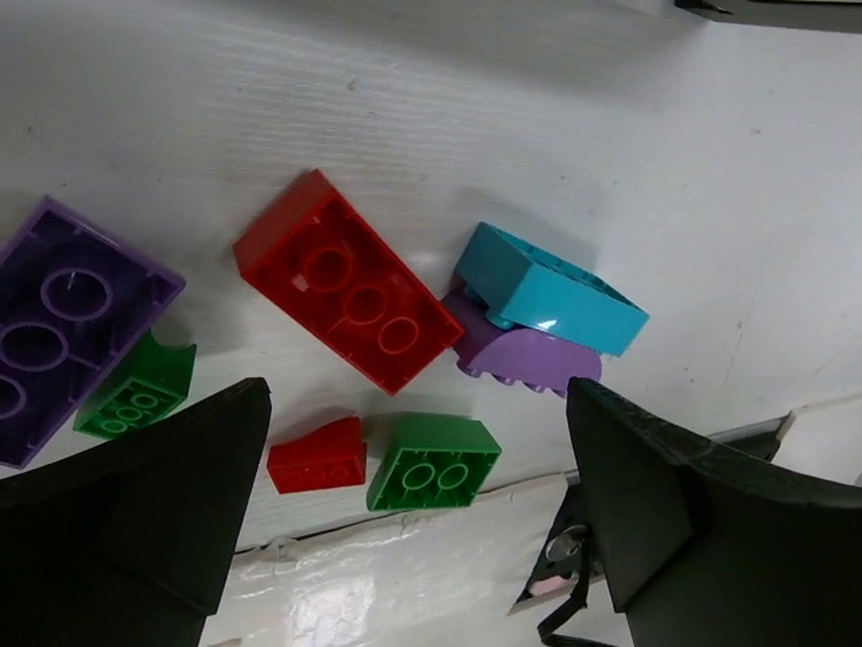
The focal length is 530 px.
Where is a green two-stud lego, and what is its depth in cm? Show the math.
Position in the image: (148, 384)
Edges: (102, 437), (182, 347)
Span in pixels = sqrt((182 - 102)^2 + (437 - 347)^2) = 120 px
Physical span ≈ 3.2 cm
Depth = focal length * physical span / span in pixels = 530 * 3.2 / 120 = 14.1 cm
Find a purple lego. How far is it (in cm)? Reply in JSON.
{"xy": [528, 356], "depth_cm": 17.5}
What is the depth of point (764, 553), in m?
0.058
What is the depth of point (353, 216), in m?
0.130
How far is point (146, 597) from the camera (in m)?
0.087
